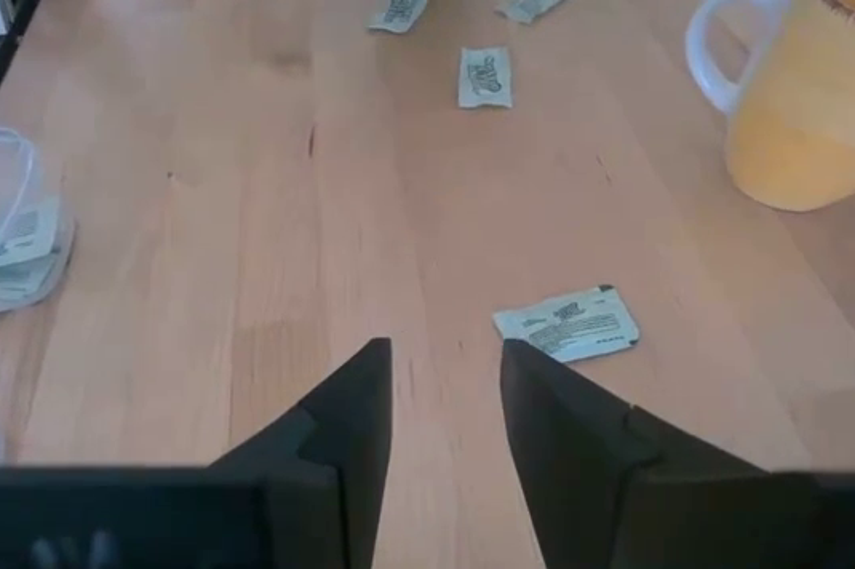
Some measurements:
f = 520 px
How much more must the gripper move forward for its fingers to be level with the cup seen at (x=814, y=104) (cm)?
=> 13.2 cm in the pointing direction.
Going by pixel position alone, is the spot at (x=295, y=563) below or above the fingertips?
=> The spot at (x=295, y=563) appears below the fingertips in the photo.
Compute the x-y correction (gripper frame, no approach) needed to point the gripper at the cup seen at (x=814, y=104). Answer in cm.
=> Shift 16.2 cm to the right and 5.2 cm up.
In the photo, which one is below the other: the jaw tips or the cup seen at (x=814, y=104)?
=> The jaw tips appear below the cup seen at (x=814, y=104) in the photo.
